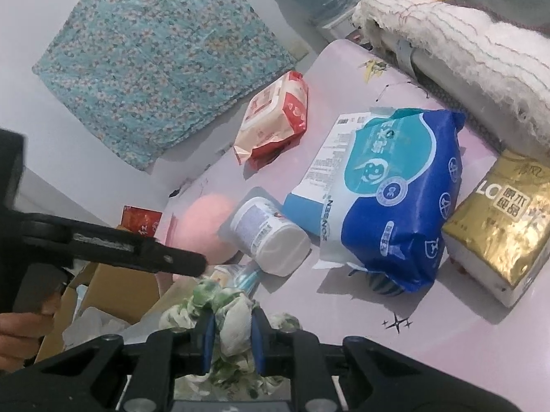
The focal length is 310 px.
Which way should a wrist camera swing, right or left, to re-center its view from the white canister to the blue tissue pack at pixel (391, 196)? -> right
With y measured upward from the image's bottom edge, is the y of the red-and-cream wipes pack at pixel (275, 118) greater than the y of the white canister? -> yes
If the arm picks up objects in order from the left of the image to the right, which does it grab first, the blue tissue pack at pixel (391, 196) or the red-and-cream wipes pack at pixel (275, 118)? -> the red-and-cream wipes pack
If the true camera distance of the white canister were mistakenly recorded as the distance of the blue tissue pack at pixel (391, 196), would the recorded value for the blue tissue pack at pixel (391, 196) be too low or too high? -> too high
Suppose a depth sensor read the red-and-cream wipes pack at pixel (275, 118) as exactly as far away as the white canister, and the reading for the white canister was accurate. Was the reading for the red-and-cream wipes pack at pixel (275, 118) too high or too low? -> too low
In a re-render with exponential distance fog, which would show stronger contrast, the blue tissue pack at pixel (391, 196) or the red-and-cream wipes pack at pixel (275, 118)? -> the blue tissue pack
